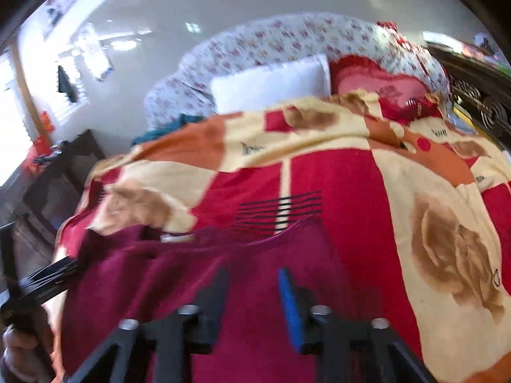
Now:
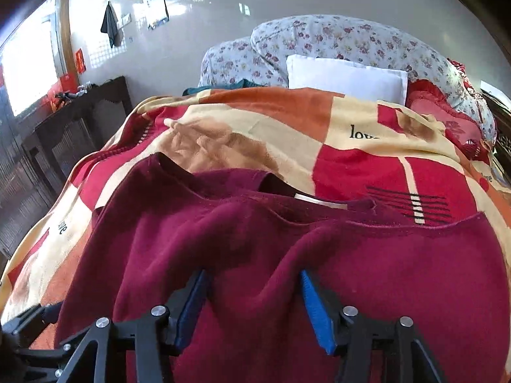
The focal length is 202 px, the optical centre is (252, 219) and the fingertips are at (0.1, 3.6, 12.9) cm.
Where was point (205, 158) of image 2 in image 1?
[128, 215]
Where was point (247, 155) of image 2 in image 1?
[149, 206]
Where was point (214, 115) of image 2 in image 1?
[135, 174]
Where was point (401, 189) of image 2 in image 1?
[276, 195]
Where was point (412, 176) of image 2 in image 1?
[288, 178]
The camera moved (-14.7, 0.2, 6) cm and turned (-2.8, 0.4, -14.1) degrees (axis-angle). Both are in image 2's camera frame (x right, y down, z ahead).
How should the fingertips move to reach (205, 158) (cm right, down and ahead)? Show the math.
Match in image 1: (128, 215)
Lens distortion: too large to triangulate
Depth: about 22.9 cm
Right of the camera: about -5.7 cm
Down from the camera: about -7.3 cm
From the fingertips = (right, down, depth) - fingertips = (-5.7, -7.3, 22.9) - (0.1, 3.6, 12.9) = (-5.8, -10.9, 10.0) cm
Between the fingers? no
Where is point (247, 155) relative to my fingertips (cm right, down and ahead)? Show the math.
Match in image 1: (149, 206)
Lens distortion: too large to triangulate
Depth: about 22.5 cm
Right of the camera: about -0.6 cm
Down from the camera: about -7.4 cm
From the fingertips = (right, down, depth) - fingertips = (-0.6, -7.4, 22.5) - (0.1, 3.6, 12.9) = (-0.7, -11.0, 9.6) cm
Between the fingers? no
